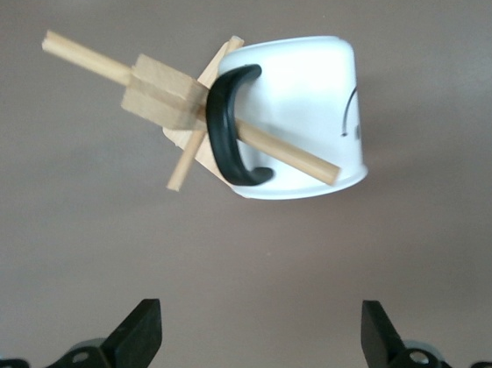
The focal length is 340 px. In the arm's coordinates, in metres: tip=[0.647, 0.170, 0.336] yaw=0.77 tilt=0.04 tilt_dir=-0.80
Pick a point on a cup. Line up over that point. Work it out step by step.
Cup: at (291, 88)
Spot straight below the gripper: (276, 203)
Offset right in the picture ≈ 0.017 m
Offset up in the picture ≈ 0.113 m
Picture right, in the arm's axes = (cos(yaw), sin(yaw)) = (cos(0.77), sin(0.77)) = (0.718, 0.696)
Picture up, in the arm's axes = (-sin(yaw), cos(yaw)) = (-0.696, 0.718)
Move = offset right × picture right + offset up × picture up = 0.017 × (0.718, 0.696) + 0.113 × (-0.696, 0.718) = (-0.066, 0.093) m
New position = tip + move = (0.647, 0.170) + (-0.066, 0.093) = (0.581, 0.263) m
Length of the move = √((-0.066)² + 0.093²) = 0.114 m
Lined up before moving (within 0.02 m)? 0.114 ≥ 0.02, so no
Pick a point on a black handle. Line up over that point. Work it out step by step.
Black handle: at (221, 123)
Spot straight below the gripper: (276, 203)
Offset right in the picture ≈ -0.016 m
Offset up in the picture ≈ 0.094 m
Picture right, in the arm's axes = (cos(yaw), sin(yaw)) = (cos(0.77), sin(0.77)) = (0.718, 0.696)
Picture up, in the arm's axes = (-sin(yaw), cos(yaw)) = (-0.696, 0.718)
Move = offset right × picture right + offset up × picture up = -0.016 × (0.718, 0.696) + 0.094 × (-0.696, 0.718) = (-0.077, 0.056) m
New position = tip + move = (0.647, 0.170) + (-0.077, 0.056) = (0.570, 0.226) m
Length of the move = √((-0.077)² + 0.056²) = 0.095 m
Lined up before moving (within 0.02 m)? 0.095 ≥ 0.02, so no
